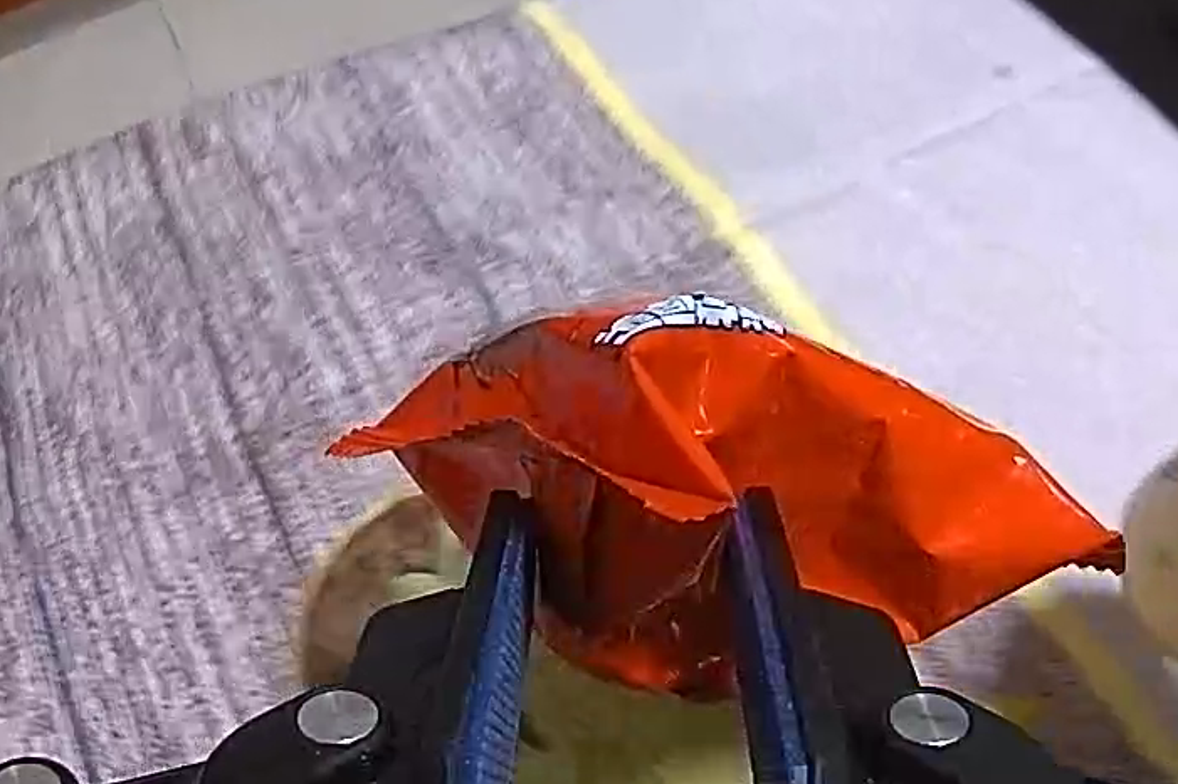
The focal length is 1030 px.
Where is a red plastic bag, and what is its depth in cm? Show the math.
Location: (629, 425)
Edge pixels: (634, 685), (807, 339)
Span in pixels = sqrt((807 - 634)^2 + (685 - 339)^2) = 387 px
Physical span: about 4.8 cm
Distance = focal length * physical span / span in pixels = 1030 * 4.8 / 387 = 12.8 cm
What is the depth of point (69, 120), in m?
1.13
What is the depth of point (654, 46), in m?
0.42
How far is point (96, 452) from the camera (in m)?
0.28
